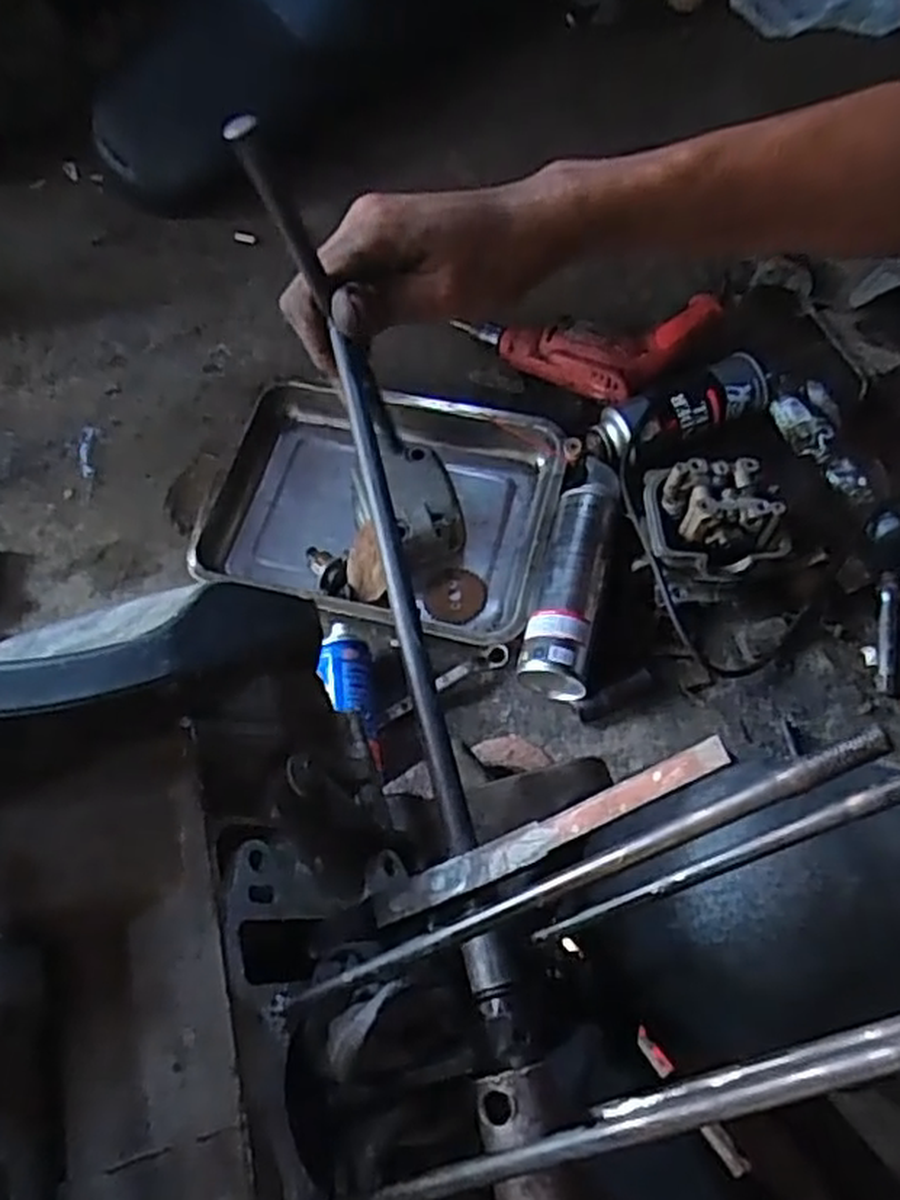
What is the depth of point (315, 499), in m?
0.842
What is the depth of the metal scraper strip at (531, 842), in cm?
24.0
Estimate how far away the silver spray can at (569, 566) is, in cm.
81.8
